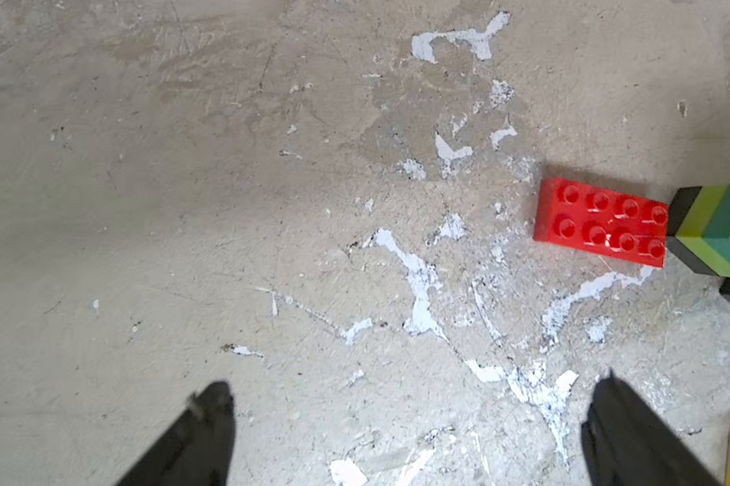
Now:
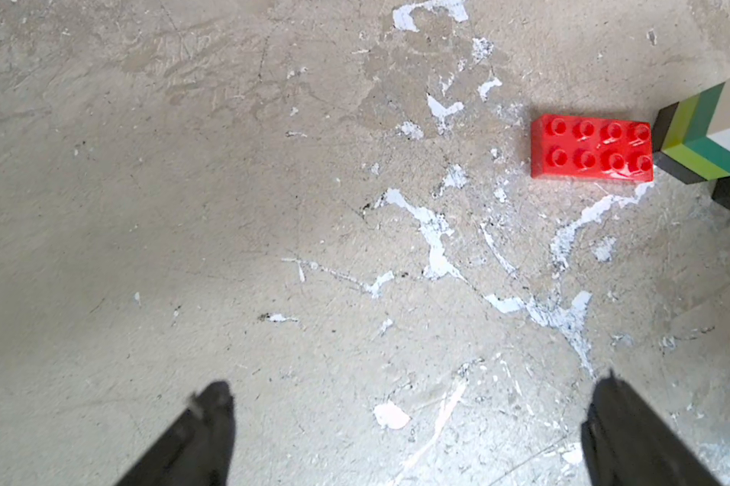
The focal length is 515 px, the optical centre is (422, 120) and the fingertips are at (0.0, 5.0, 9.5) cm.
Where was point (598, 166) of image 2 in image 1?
[606, 243]
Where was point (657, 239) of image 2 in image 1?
[655, 326]
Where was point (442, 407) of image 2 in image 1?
[403, 472]
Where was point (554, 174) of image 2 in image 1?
[558, 243]
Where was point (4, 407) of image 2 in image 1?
out of view
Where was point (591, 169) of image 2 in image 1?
[598, 245]
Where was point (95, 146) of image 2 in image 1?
[73, 134]
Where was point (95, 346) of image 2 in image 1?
[43, 352]
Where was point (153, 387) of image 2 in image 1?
[98, 405]
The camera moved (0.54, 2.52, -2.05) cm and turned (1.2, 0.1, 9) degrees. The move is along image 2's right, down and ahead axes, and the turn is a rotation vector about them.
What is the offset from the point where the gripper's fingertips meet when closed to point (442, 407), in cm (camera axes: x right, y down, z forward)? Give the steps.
Match in image 1: (403, 472)
Lens distortion: small
With the camera's turn undone = (403, 472) rotated by (-1.2, -0.1, -9) degrees = (459, 487)
Parallax in y = 487 − 407 = 80 px
Pixels from centre = 487 − 120 = 367 px
Depth = (focal length × move down − pixels from centre × move ahead) / parallax = (515 × 2.52 − 367 × (-2.05)) / 80 = (1297.8 − (-752.35)) / 80 = 2050.15 / 80 = 25.6 cm
Right of the camera ≈ 1.0 cm
Down from the camera ≈ 13.3 cm
From the fingertips = (right, down, depth) − fingertips = (1.0, 13.3, 25.6) − (0.0, 5.0, 9.5) = (1.0, 8.3, 16.1) cm
Would the fingertips close on that exact spot? no
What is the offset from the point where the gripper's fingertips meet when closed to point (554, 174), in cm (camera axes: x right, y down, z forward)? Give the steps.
Match in image 1: (558, 243)
Lens distortion: small
With the camera's turn undone = (558, 243) rotated by (-1.2, -0.1, -9) degrees = (576, 231)
Parallax in y = 231 − 174 = 57 px
Pixels from centre = 231 − 120 = 111 px
Depth = (focal length × move down − pixels from centre × move ahead) / parallax = (515 × 2.52 − 111 × (-2.05)) / 57 = (1297.8 − (-227.55)) / 57 = 1525.35 / 57 = 26.8 cm
Right of the camera ≈ 6.9 cm
Down from the camera ≈ 2.6 cm
From the fingertips = (right, down, depth) − fingertips = (6.9, 2.6, 26.8) − (0.0, 5.0, 9.5) = (6.9, -2.4, 17.3) cm
Would the fingertips close on that exact spot? no
